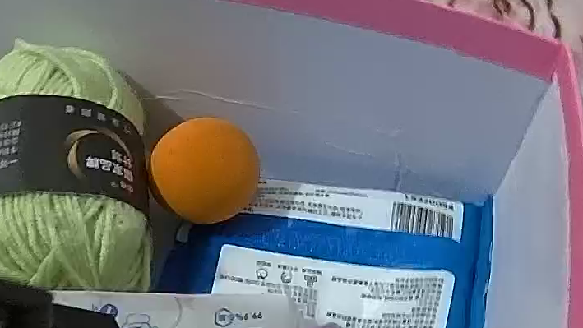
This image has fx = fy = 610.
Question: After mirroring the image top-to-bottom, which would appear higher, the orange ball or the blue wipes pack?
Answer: The blue wipes pack

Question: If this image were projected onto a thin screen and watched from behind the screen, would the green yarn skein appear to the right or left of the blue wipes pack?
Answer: Right

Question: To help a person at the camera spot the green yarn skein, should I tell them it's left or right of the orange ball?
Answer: Left

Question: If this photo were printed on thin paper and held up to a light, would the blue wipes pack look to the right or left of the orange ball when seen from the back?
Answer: Left

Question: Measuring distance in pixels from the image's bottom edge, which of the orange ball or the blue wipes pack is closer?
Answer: The blue wipes pack

